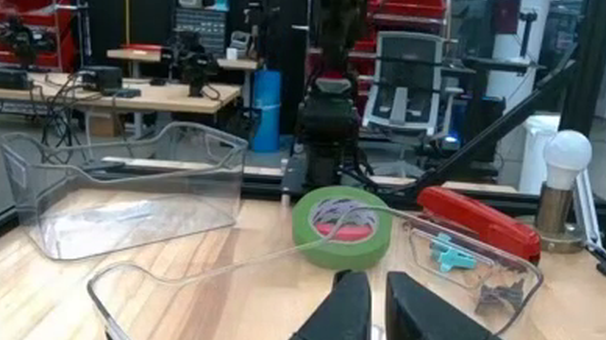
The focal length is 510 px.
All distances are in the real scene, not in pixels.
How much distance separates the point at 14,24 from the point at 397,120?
224.3 centimetres

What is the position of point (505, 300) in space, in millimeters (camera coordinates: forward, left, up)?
(495, -207, -133)

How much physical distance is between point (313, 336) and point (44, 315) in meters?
0.438

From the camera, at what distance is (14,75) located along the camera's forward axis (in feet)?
6.722

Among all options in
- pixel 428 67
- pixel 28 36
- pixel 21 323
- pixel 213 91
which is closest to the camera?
pixel 21 323

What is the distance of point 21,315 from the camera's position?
43.5 centimetres

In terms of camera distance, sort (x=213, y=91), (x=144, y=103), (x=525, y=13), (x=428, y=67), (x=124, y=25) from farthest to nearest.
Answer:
(x=124, y=25), (x=525, y=13), (x=428, y=67), (x=213, y=91), (x=144, y=103)

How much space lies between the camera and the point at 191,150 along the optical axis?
72.3cm

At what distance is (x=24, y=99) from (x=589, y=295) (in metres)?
2.043

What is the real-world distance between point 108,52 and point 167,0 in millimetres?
712

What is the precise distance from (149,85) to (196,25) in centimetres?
235.7

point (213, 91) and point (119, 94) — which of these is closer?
point (119, 94)

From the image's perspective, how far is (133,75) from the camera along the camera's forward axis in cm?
426.4

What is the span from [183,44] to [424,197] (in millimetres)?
1679

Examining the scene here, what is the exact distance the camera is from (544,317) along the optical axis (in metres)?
0.470

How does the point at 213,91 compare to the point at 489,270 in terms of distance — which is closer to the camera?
the point at 489,270

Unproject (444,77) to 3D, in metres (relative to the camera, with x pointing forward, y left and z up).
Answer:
(3.464, -0.970, 0.632)

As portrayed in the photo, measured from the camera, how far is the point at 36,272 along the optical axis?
51.1 centimetres

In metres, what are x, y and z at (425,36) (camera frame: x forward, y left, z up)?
(3.232, -0.780, 0.842)

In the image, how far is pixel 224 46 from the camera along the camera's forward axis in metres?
4.610

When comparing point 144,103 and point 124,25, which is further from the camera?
point 124,25

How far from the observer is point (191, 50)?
7.005 feet

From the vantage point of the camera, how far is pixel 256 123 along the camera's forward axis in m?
3.687
